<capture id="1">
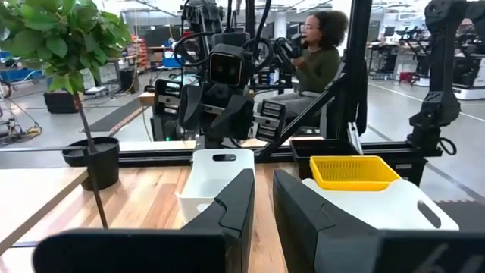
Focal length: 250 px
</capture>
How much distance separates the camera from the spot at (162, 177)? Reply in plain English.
It's roughly 629 mm from the lens.
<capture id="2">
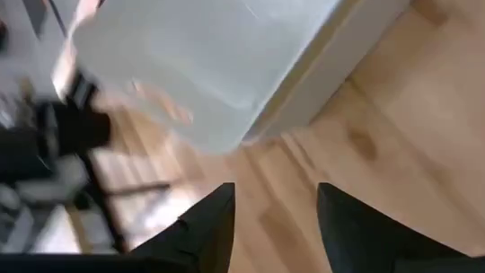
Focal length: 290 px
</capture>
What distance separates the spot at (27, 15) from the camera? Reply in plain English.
About 3153 mm from the camera.
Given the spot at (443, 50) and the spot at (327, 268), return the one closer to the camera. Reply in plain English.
The spot at (443, 50) is closer to the camera.
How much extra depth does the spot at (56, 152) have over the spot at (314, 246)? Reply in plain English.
I'd say 202 mm.
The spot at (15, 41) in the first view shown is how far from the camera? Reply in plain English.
The depth is 383 mm.
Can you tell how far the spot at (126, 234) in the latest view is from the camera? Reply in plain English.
Around 557 mm.
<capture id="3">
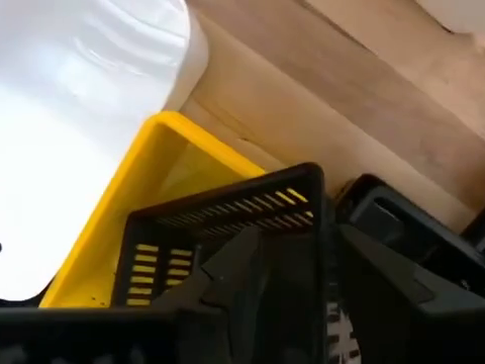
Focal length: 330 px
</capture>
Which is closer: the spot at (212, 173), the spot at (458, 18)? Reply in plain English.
The spot at (458, 18) is the nearer one.
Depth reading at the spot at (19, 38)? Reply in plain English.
Approximately 238 mm.
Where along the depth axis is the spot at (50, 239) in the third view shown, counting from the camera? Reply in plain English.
I'd say 286 mm.
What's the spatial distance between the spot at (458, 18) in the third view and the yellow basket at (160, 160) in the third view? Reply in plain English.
My estimate is 200 mm.
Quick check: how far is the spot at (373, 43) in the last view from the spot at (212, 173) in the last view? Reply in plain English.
Looks like 140 mm.
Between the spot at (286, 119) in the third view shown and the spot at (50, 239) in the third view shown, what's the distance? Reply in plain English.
approx 219 mm
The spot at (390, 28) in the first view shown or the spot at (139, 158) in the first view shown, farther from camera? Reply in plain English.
Farther: the spot at (390, 28) in the first view shown
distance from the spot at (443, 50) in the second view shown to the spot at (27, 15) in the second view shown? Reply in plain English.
The distance is about 3981 mm.
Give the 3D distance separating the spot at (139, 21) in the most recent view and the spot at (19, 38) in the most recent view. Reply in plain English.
Best guess: 87 mm.
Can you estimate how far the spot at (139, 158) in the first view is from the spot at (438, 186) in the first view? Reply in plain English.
2450 mm or so.
